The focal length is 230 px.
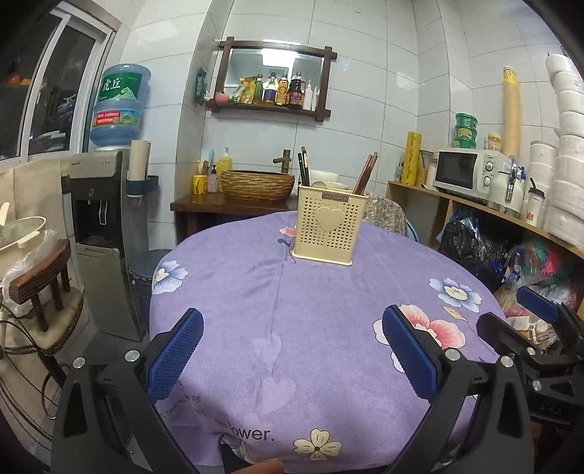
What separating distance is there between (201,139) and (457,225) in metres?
1.466

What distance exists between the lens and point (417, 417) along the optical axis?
0.476 ft

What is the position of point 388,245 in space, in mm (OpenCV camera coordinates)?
(288, 1, 628)

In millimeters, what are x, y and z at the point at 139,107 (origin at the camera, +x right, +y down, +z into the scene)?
(-683, -618, 683)

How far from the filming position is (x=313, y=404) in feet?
0.552

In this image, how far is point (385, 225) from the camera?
1046mm

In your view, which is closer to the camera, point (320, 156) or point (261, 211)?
point (261, 211)

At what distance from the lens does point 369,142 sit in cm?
133.9

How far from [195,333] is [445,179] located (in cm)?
132.4

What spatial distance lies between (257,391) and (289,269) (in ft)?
0.870

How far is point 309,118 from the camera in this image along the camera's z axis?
125.2cm

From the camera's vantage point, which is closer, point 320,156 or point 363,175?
point 363,175

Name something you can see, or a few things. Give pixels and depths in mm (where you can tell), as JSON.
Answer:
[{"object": "round purple table", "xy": [310, 328], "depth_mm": 275}, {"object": "microwave", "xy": [471, 171], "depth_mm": 784}, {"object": "wooden stool", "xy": [40, 284]}, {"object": "cream perforated utensil holder", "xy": [329, 225], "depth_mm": 448}, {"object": "basin cabinet", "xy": [234, 204], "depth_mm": 964}, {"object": "water dispenser", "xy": [105, 233]}]

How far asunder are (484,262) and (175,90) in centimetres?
154.3

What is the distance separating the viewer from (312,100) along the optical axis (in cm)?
116.0

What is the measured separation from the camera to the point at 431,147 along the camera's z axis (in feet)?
3.869

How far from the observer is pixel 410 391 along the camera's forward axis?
0.180 meters

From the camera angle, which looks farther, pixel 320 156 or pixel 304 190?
pixel 320 156
